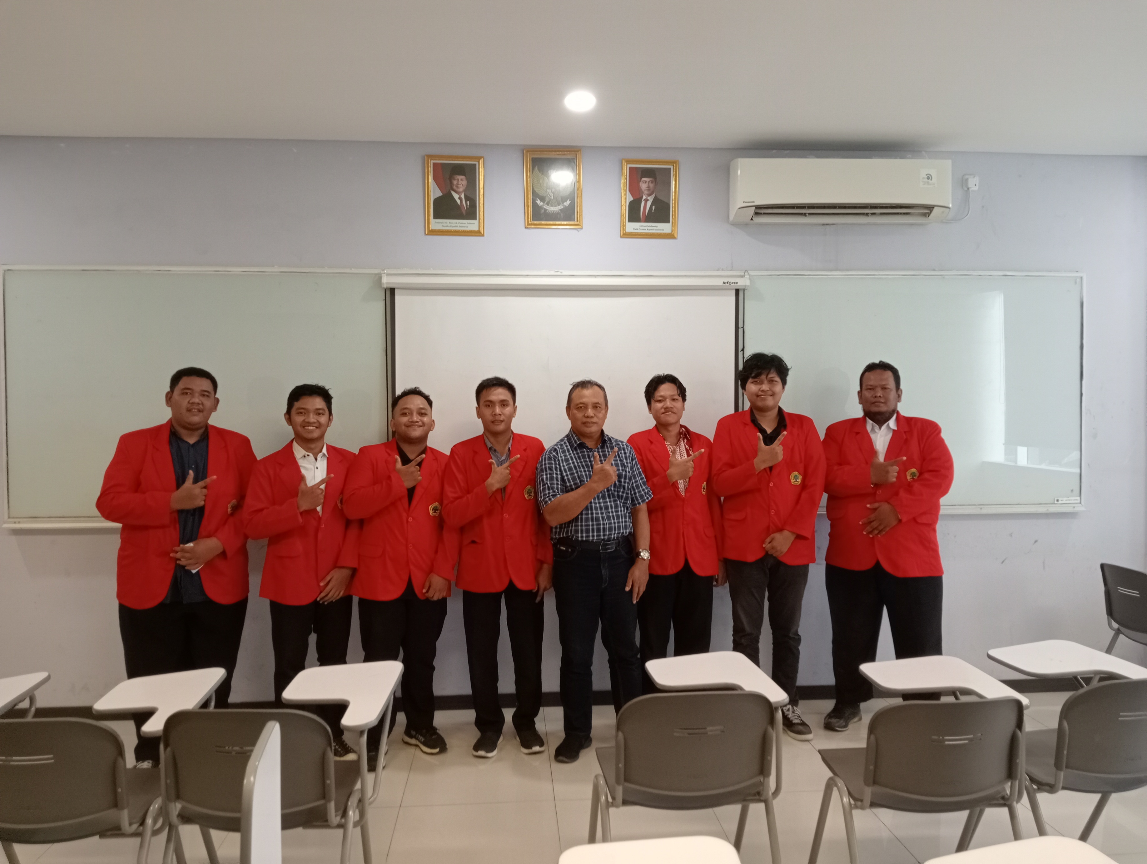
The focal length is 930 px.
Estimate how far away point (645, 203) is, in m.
4.723
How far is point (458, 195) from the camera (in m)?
4.639
